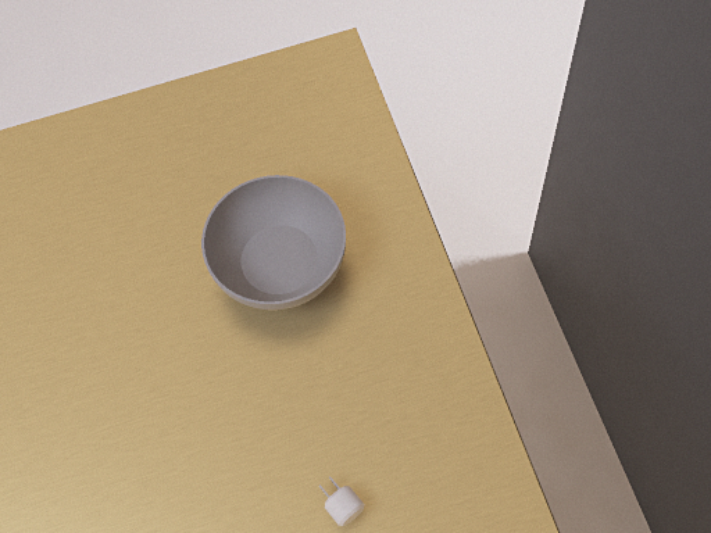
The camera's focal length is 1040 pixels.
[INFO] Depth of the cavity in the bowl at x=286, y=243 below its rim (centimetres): 5.1
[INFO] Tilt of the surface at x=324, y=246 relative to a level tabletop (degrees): 37
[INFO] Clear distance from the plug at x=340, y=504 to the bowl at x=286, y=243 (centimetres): 17.6
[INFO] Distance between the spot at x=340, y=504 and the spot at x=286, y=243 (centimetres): 29.7
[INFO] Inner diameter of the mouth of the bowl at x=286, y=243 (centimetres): 14.5
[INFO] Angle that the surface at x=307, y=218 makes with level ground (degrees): 40
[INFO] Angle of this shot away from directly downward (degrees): 26
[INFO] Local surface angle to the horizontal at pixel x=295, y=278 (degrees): 0
